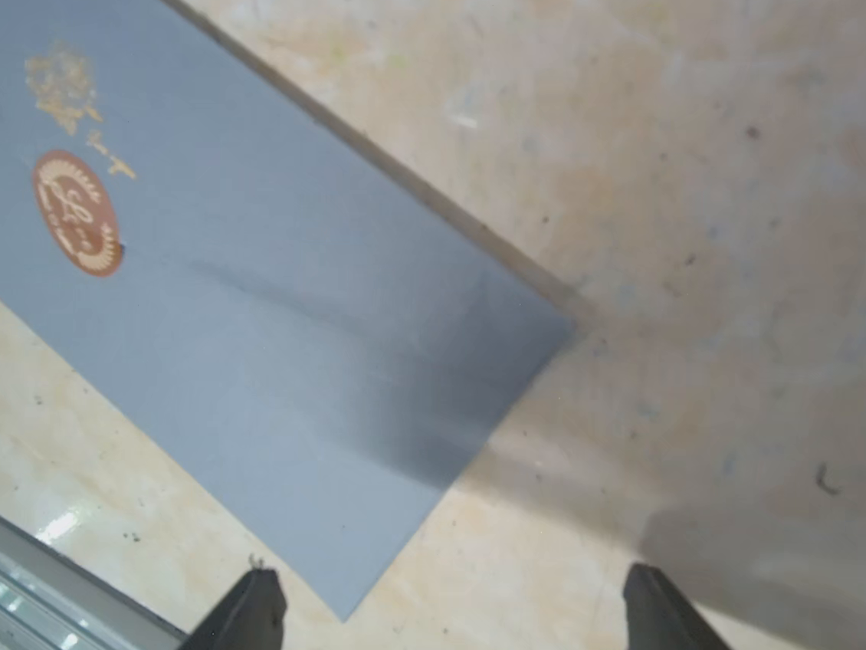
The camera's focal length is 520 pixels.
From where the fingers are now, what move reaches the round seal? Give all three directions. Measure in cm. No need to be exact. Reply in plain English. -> 10 centimetres to the left, 4 centimetres up and 6 centimetres forward, gripper frame.
